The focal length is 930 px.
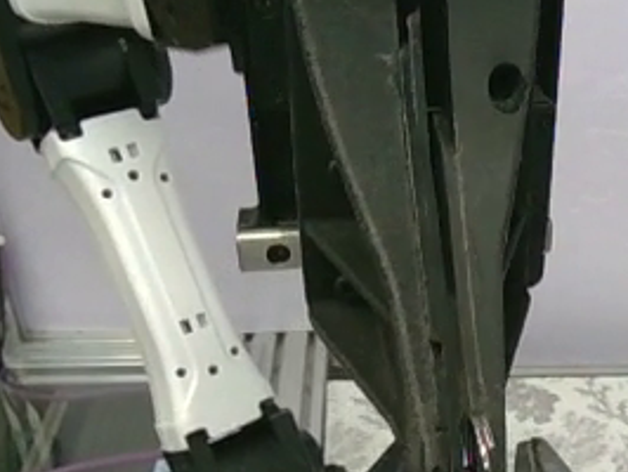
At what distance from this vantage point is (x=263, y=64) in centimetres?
20.9

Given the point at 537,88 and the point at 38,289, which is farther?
the point at 38,289

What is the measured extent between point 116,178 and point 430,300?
0.398 m

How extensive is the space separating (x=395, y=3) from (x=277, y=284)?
2.324ft

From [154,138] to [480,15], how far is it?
0.398 metres

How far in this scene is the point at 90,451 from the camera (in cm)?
79.5

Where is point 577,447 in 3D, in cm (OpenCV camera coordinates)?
(21.8, 17.6, 73.9)

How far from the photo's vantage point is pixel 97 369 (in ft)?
2.885

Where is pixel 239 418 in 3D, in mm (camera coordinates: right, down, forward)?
(-43, 108, 553)

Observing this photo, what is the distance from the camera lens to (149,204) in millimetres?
553

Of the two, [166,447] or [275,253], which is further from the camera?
[166,447]

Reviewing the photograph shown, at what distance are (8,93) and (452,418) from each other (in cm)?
43.2

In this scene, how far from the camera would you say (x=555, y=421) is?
76.9 cm

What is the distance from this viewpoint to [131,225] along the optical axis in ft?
1.793

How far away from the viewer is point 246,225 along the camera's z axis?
23.8 centimetres

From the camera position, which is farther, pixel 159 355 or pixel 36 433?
pixel 36 433

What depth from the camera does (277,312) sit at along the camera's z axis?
900mm

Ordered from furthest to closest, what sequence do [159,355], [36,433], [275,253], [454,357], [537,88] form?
[36,433] → [159,355] → [275,253] → [537,88] → [454,357]

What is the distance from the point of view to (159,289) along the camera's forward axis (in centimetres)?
54.8

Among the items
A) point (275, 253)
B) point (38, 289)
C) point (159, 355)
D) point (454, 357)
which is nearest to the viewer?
point (454, 357)

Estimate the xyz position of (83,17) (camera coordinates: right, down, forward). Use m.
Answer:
(-0.105, -0.101, 0.470)

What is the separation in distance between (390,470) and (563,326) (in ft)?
2.602

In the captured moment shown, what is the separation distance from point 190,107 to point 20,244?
204 millimetres
